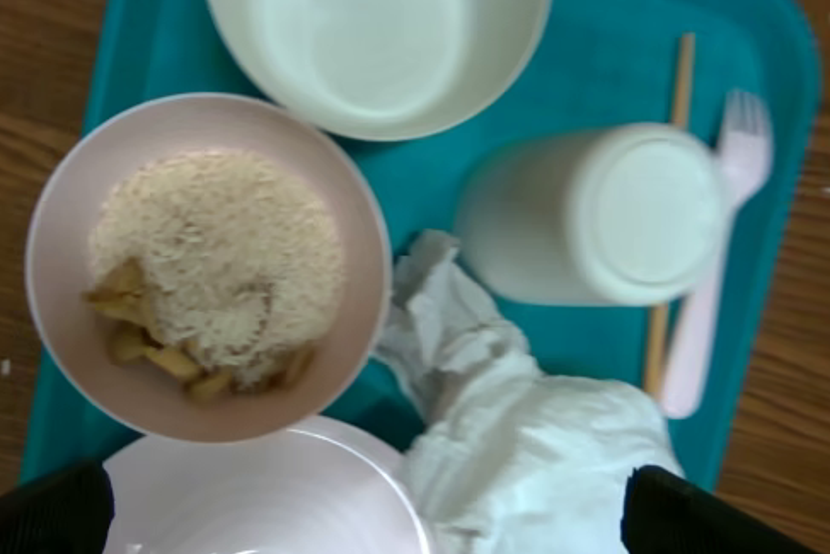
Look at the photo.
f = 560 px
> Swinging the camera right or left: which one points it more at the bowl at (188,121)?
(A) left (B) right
A
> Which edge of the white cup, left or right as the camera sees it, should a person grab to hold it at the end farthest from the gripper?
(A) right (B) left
A
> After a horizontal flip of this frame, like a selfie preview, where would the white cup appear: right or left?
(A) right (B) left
B
